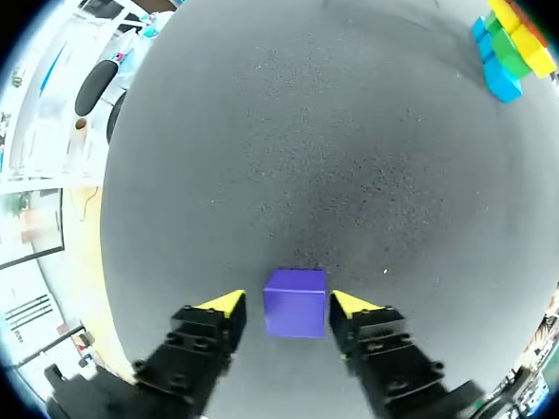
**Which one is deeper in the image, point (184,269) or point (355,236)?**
point (184,269)

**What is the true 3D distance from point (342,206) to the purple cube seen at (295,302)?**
2.3 in

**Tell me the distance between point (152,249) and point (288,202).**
4.6 in

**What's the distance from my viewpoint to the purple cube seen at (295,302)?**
3.5 in

